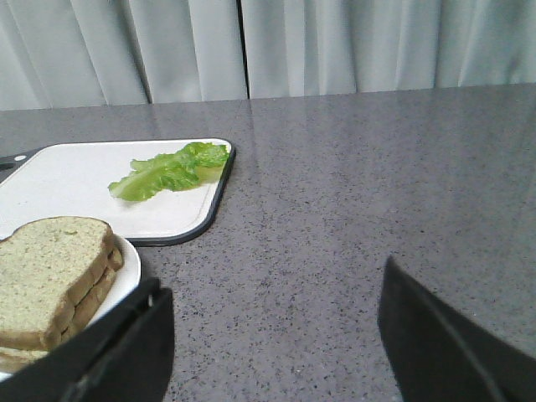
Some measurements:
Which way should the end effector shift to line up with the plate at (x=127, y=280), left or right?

left

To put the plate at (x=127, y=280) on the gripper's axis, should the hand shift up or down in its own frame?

down

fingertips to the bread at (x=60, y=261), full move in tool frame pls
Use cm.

17.7 centimetres left, 10.8 centimetres down, 20.8 centimetres forward

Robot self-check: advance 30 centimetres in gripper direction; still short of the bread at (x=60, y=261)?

no

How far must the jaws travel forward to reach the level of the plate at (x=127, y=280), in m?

0.217 metres

